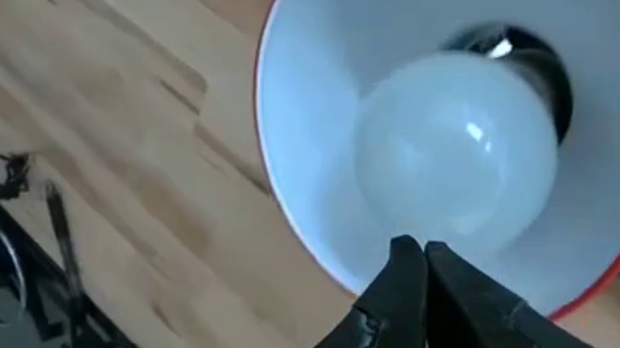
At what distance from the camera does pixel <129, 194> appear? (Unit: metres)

0.44 metres

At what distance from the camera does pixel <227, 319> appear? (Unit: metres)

0.40 metres

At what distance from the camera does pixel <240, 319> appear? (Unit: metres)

0.40 metres

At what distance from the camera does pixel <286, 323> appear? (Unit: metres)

0.37 metres

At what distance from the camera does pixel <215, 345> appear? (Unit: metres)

0.42 metres

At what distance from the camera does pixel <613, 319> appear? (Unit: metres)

0.23 metres

